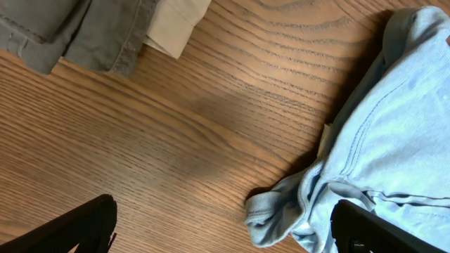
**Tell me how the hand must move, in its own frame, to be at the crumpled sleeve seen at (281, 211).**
Right 5.0cm, down 8.5cm, forward 7.9cm.

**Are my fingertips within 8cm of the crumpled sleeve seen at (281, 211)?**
No.

